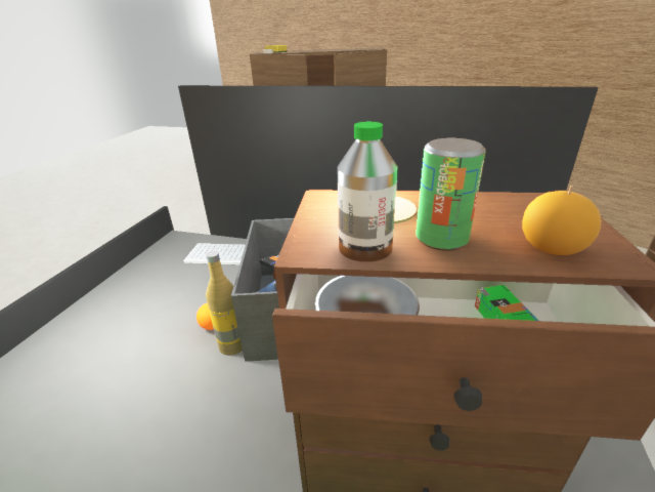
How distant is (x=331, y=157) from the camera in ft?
5.208

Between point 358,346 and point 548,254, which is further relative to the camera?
point 548,254

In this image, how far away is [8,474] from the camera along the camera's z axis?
0.753m

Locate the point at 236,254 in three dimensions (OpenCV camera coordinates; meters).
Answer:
(-0.349, 0.033, 1.429)

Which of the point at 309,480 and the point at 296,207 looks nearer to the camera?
the point at 309,480

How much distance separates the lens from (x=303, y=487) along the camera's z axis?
2.240ft

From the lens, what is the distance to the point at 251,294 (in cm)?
87.8

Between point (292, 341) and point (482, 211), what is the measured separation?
34.1 centimetres

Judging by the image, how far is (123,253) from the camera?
140.5cm

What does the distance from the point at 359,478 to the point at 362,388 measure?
30.6 cm

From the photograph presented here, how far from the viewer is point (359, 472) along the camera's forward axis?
616 mm

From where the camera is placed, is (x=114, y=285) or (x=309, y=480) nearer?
(x=309, y=480)

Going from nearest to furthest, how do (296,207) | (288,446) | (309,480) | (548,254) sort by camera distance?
(548,254) → (309,480) → (288,446) → (296,207)

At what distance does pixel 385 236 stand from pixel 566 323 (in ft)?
0.648

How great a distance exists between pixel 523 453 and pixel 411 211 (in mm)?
389

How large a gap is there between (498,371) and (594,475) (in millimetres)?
563

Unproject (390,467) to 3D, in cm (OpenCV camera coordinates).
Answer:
(10.2, 35.8, 60.0)

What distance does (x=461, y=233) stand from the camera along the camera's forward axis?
17.36 inches

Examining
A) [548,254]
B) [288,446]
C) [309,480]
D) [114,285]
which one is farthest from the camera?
[114,285]

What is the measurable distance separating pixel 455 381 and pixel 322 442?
286mm

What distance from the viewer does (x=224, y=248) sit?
1471 mm

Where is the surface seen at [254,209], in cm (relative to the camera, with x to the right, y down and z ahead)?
(-36.1, -17.9, 183.2)

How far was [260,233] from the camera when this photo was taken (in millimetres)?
1239
